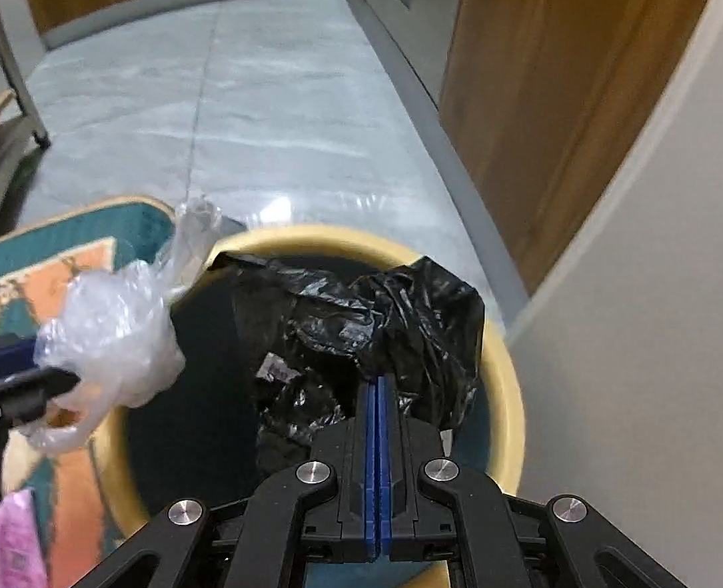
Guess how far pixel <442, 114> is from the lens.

roughly 59.4 centimetres

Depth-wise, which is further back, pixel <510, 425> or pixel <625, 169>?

pixel <510, 425>

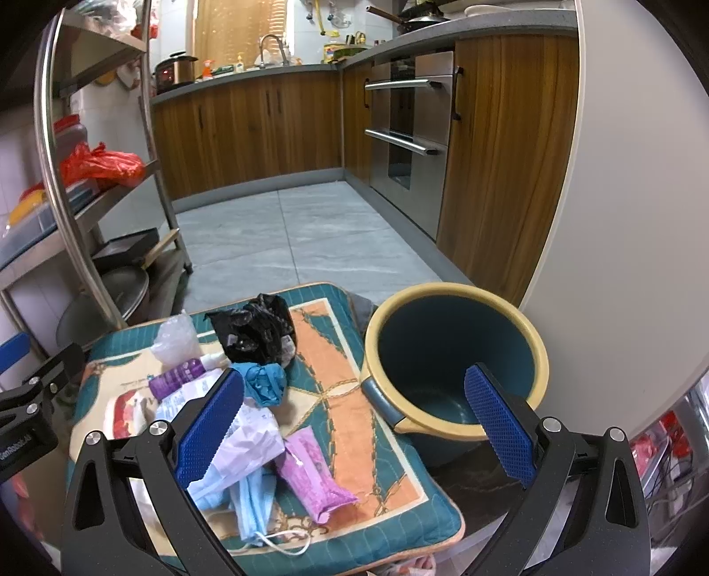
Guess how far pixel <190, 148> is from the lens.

roughly 120.3 centimetres

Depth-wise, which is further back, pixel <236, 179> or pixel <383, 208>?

pixel <236, 179>

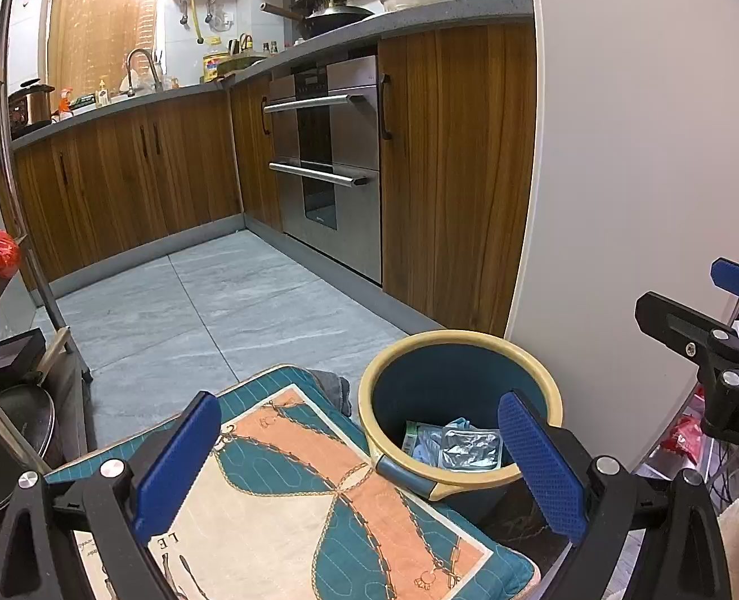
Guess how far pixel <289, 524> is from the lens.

roughly 28.6 centimetres

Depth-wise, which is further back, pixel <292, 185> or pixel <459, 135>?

pixel <292, 185>

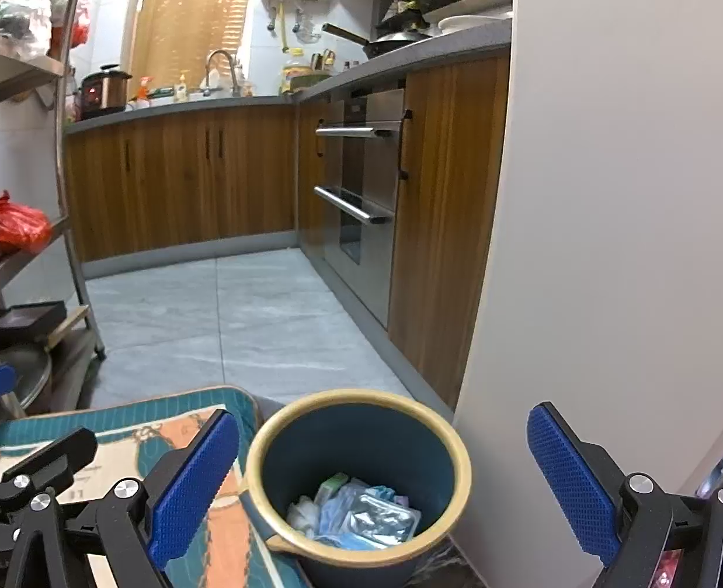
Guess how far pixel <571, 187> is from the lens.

roughly 25.4 centimetres

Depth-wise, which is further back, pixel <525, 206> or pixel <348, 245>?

pixel <348, 245>

